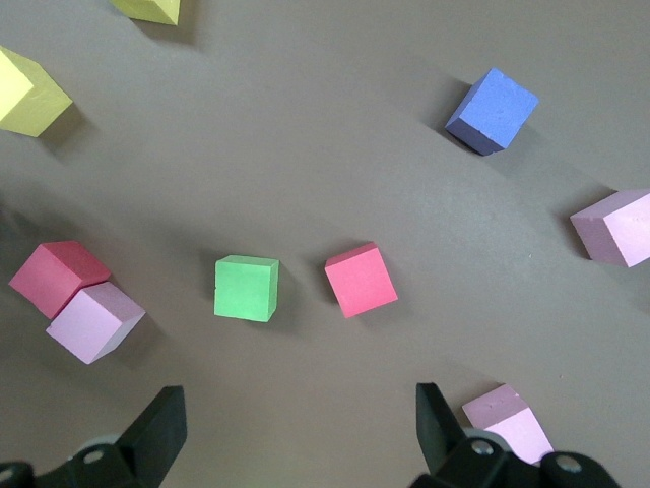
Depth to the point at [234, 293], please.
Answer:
16.4 inches
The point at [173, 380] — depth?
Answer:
19.3 inches
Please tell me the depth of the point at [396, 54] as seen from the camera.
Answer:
17.5 inches
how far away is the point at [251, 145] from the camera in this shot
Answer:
18.2 inches
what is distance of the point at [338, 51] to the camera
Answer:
17.6 inches
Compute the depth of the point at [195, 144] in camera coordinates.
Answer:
18.3 inches
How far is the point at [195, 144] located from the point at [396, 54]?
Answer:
10.1 inches
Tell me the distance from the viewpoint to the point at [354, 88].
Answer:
17.7 inches
